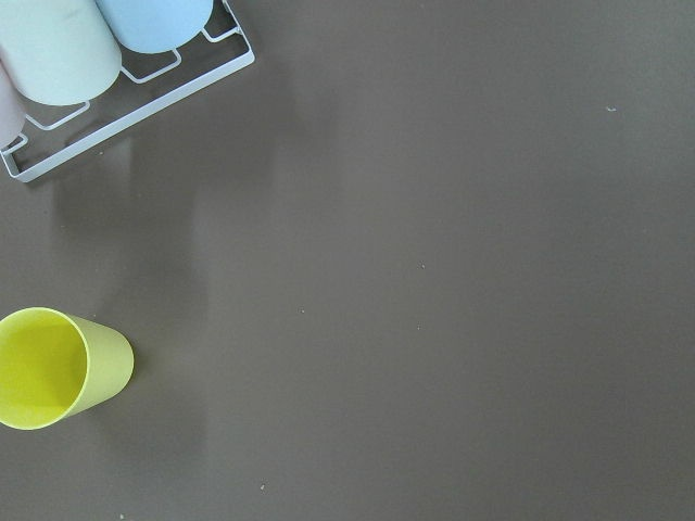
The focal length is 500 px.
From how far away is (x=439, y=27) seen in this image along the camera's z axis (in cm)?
43.0

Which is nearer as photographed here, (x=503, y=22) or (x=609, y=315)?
(x=609, y=315)

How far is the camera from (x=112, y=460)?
391 millimetres

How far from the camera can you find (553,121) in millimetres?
412

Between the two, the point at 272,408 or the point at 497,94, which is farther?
the point at 497,94

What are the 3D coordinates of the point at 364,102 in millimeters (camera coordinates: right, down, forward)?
(14, -135, 424)

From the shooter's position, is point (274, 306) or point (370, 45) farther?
point (370, 45)

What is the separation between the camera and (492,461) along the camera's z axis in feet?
1.228

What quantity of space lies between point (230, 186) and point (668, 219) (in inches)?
13.82

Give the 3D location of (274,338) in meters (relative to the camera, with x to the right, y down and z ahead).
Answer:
(-0.058, 0.060, 0.398)

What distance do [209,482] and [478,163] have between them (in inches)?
12.91

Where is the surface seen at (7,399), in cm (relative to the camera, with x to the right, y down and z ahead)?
(-22.9, 9.3, 33.8)

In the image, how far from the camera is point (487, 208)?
0.404 meters

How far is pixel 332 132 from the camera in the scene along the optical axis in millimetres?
422

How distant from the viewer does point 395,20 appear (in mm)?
433

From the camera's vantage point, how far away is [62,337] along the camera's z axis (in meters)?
0.390

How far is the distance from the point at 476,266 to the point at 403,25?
0.709 ft

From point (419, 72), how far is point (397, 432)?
0.963 feet

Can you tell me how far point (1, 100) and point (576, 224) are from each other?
0.423 meters

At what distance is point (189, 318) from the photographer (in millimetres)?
405
